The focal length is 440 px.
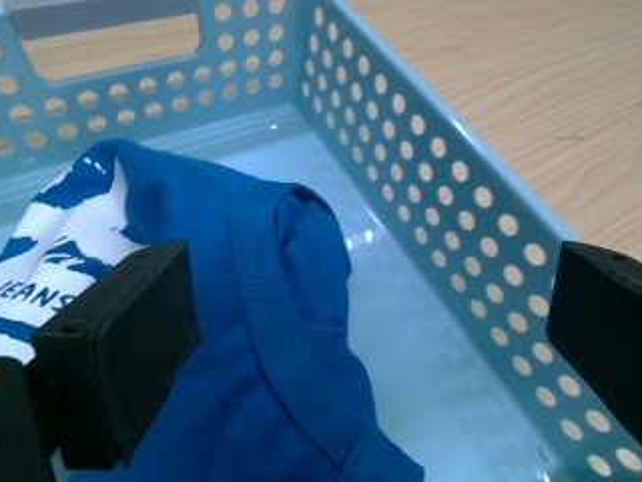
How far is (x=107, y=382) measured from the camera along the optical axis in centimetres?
6.3

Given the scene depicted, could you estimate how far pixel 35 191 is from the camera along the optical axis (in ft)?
0.760

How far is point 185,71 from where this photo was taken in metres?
0.239

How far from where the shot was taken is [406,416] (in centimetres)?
18.9

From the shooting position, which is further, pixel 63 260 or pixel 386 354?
pixel 386 354

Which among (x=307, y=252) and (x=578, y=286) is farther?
(x=307, y=252)

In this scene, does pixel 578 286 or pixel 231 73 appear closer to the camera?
pixel 578 286

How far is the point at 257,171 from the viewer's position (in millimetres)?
257

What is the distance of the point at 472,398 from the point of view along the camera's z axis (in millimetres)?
197

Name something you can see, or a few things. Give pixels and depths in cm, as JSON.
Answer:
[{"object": "pale blue basket", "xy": [432, 191], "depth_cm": 20.1}, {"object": "blue shirt", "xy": [279, 332], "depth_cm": 12.9}]

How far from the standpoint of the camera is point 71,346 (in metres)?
0.061

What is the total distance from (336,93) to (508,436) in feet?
0.634

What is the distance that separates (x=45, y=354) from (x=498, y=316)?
0.174 meters

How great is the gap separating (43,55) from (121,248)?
19.6 centimetres

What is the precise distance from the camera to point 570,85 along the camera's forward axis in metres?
0.354

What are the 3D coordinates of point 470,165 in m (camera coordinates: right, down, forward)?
(0.061, -0.031, 0.175)

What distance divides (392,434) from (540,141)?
0.236 metres

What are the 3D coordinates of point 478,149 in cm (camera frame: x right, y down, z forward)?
(6.2, -3.6, 17.0)
